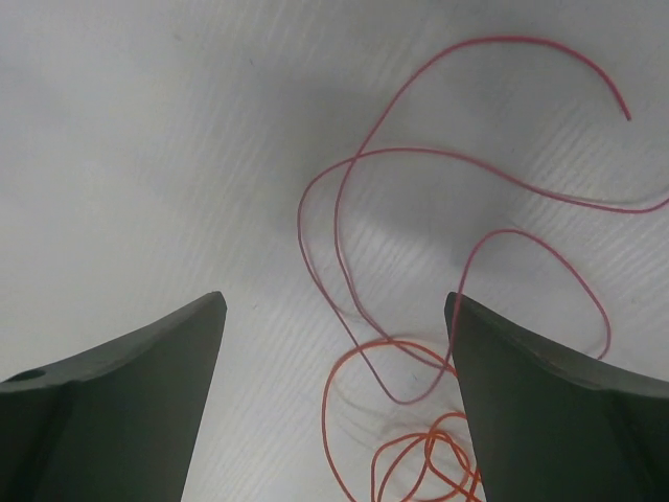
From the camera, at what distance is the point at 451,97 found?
0.140 metres

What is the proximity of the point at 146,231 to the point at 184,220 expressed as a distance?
2.3 cm

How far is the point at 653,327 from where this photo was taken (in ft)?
0.523

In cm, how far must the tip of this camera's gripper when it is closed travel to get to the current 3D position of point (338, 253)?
3.4

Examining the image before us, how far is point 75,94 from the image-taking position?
0.563ft

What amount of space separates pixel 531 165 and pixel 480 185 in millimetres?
18

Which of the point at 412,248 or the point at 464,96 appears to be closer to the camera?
the point at 464,96

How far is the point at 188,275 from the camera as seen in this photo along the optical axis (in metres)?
0.202

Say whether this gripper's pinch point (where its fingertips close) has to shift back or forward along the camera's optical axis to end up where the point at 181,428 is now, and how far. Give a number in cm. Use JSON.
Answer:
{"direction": "back", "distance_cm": 4.1}

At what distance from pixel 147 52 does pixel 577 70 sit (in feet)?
0.503

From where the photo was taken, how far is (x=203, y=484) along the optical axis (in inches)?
11.30

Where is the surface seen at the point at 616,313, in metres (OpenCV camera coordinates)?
(0.111, 0.023, 0.160)

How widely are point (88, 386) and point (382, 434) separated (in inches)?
7.22

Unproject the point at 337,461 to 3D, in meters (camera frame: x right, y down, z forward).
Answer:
(0.001, 0.122, 0.240)

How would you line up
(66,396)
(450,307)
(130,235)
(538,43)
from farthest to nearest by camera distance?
(130,235) → (450,307) → (538,43) → (66,396)

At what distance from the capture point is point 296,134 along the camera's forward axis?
0.158 meters

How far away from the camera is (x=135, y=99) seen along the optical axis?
16.7 cm

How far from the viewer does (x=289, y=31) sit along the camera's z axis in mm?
142

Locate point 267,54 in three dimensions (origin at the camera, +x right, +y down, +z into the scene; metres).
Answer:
(-0.025, -0.073, 0.147)

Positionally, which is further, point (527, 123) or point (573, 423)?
point (527, 123)

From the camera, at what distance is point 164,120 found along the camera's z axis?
6.61 inches

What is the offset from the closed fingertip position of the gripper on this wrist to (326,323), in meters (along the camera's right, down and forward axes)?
(-0.003, 0.015, 0.047)

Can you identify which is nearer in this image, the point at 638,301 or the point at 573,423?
the point at 573,423

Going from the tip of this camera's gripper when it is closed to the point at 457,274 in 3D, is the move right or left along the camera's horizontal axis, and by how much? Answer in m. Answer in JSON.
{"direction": "right", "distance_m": 0.052}

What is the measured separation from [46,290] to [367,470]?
0.213 metres

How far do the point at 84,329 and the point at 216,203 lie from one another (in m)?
0.133

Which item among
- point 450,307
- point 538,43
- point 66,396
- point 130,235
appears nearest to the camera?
point 66,396
